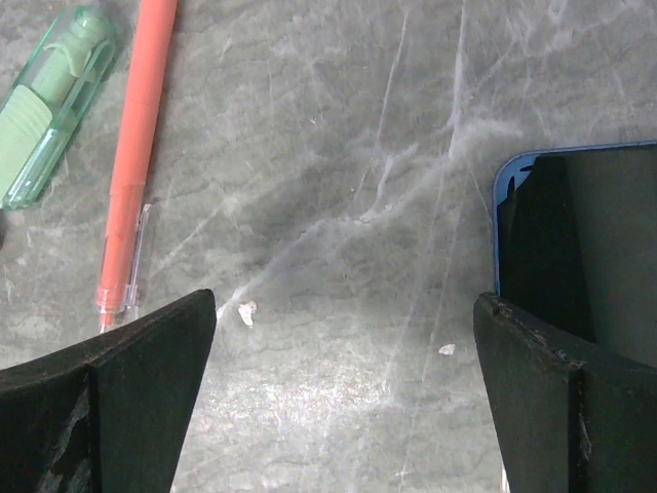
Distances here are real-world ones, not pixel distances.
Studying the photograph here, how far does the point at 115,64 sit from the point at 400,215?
0.12 metres

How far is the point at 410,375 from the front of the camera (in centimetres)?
16.2

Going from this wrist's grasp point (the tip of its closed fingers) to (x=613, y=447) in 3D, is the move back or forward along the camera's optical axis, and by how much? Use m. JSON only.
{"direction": "back", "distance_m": 0.085}

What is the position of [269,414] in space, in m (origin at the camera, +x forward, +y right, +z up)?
(0.180, -0.023, -0.067)

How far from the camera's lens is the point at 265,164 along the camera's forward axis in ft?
0.54

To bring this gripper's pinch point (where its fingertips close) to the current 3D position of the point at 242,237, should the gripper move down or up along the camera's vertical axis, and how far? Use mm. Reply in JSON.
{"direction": "up", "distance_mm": 21}

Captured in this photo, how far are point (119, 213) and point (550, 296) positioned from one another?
155 mm

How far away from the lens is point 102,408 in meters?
0.09

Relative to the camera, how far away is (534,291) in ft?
0.45

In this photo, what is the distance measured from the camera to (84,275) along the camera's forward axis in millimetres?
193

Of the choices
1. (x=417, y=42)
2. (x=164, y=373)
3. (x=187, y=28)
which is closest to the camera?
(x=164, y=373)

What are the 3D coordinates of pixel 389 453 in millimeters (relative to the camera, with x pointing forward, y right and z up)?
(169, 24, -79)

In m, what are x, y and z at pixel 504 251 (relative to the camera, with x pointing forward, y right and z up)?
(0.139, 0.057, -0.002)

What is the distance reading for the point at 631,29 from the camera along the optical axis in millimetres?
125

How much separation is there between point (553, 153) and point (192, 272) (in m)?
0.14

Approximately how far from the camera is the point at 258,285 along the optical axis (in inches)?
6.77

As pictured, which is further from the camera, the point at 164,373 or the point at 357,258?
the point at 357,258

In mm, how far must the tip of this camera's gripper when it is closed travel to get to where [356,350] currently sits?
27

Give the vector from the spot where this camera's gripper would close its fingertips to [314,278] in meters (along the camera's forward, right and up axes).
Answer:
(0.016, -0.010, 0.006)

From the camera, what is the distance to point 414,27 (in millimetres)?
142

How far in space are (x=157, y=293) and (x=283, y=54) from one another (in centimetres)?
10.5

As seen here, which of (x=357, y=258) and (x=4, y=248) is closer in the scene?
(x=357, y=258)

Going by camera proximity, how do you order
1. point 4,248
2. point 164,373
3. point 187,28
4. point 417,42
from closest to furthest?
point 164,373 → point 417,42 → point 187,28 → point 4,248

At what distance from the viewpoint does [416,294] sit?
15.6 cm

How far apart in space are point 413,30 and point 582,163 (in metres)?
0.07

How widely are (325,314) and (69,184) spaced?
0.12 meters

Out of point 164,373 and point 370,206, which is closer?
point 164,373
